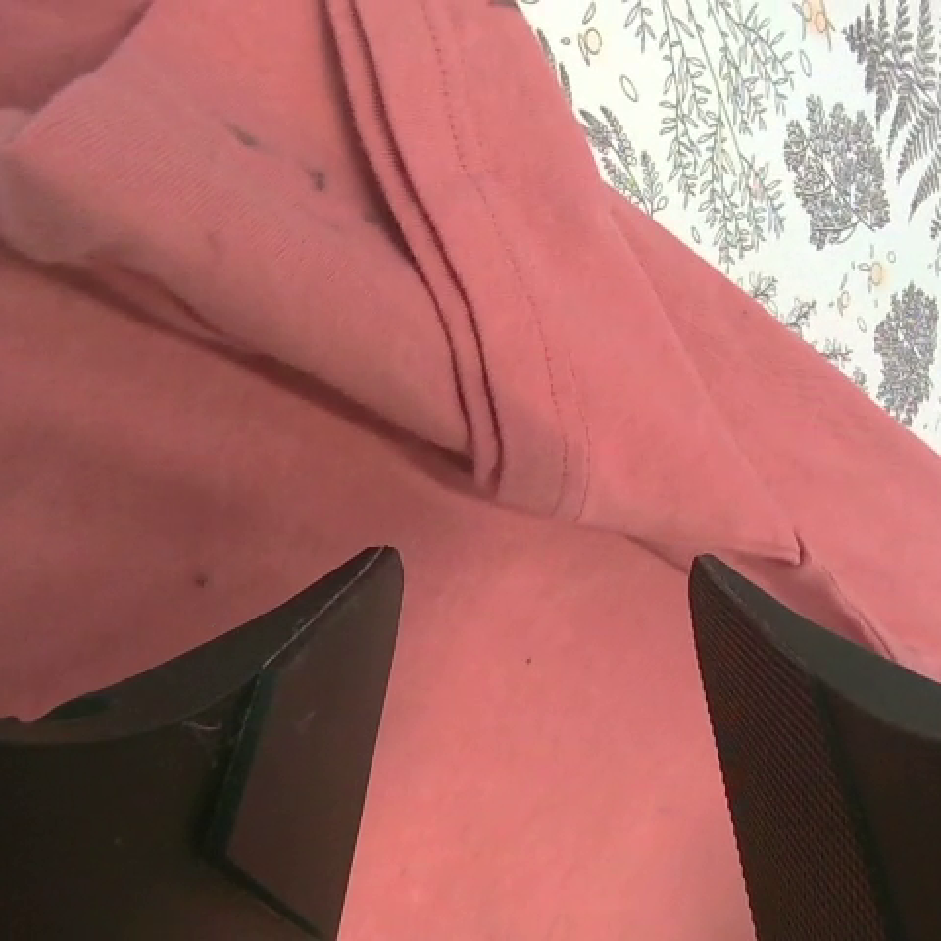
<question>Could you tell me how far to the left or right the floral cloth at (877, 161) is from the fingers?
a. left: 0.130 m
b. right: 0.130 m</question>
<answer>b. right: 0.130 m</answer>
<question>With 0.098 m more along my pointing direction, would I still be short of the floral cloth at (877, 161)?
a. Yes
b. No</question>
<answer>a. Yes</answer>
